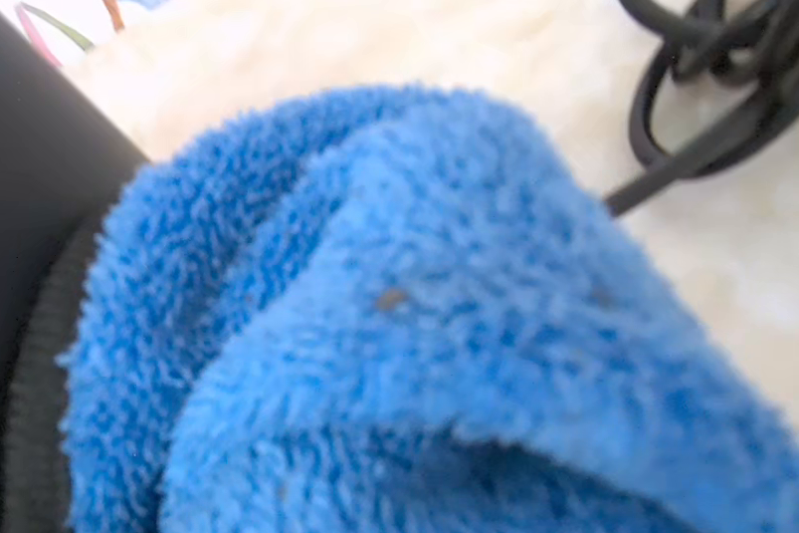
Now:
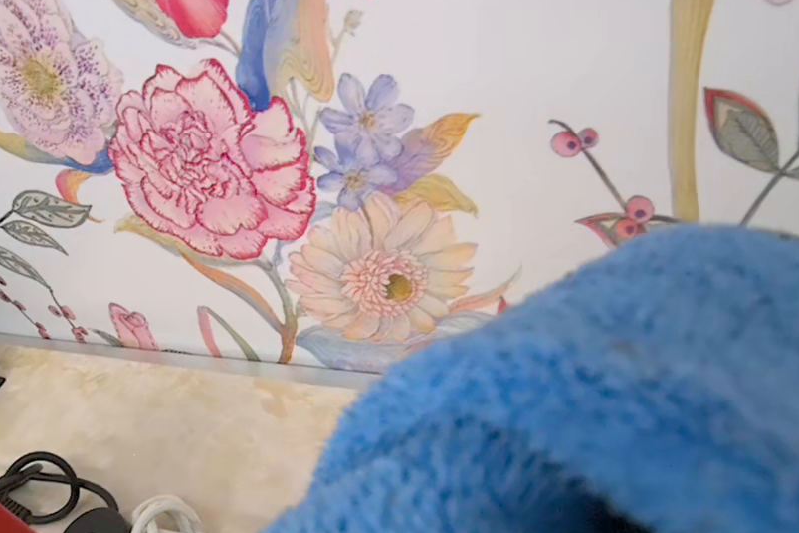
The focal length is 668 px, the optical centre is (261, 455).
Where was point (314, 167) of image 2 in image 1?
out of view
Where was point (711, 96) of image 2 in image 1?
out of view
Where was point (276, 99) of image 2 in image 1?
out of view
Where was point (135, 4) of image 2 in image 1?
out of view
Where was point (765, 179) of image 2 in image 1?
out of view
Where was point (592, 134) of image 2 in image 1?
out of view
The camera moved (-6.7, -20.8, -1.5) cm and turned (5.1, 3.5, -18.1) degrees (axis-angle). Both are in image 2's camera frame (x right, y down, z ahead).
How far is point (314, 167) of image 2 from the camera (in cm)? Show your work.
In image 1: out of view, so can't triangulate
Depth ≈ 38.7 cm
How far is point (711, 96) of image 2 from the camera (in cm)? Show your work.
In image 1: out of view, so can't triangulate
Depth ≈ 27.5 cm
